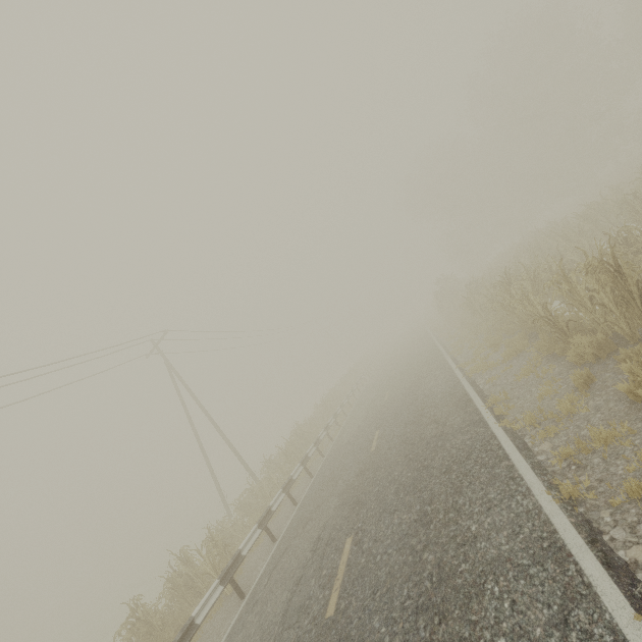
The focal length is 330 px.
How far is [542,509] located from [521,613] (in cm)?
135

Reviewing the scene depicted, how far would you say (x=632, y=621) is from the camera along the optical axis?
258 cm

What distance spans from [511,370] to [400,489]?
4.75 m

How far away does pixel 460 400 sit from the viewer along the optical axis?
9273 mm

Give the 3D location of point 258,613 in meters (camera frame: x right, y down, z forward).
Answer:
(-1.31, 6.10, 6.77)

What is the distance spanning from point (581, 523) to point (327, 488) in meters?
8.19

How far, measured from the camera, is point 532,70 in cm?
3074

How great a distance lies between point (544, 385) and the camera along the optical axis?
7071mm

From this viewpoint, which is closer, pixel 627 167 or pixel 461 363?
pixel 461 363

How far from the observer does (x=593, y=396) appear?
5.58 meters

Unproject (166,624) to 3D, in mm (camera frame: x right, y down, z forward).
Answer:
(-4677, 9184, 9854)

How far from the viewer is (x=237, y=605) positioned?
8.39m

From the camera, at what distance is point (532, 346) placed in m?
9.49

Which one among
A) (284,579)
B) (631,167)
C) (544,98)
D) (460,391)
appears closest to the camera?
(284,579)

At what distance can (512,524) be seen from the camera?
4.19 meters

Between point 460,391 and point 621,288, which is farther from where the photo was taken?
point 460,391

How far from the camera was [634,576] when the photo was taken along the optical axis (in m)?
2.92

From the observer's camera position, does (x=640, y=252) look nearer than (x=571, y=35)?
Yes

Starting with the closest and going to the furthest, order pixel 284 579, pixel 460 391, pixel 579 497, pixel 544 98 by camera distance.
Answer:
pixel 579 497 < pixel 284 579 < pixel 460 391 < pixel 544 98
